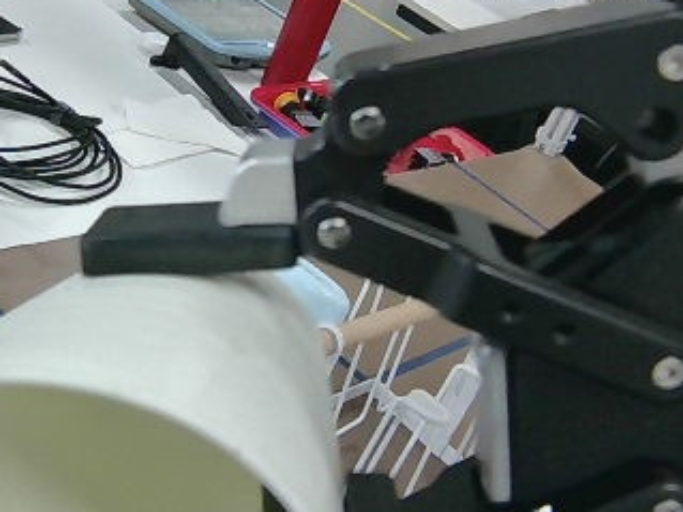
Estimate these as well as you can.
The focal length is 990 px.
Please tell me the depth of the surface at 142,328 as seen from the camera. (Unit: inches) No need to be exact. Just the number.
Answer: 6
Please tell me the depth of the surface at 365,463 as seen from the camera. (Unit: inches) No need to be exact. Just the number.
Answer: 28
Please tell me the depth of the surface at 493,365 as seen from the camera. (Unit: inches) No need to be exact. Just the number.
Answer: 7
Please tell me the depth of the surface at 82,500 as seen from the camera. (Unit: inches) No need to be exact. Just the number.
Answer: 8
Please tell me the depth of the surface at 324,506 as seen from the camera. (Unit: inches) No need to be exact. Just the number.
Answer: 5
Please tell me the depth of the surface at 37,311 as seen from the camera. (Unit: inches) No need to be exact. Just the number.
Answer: 6
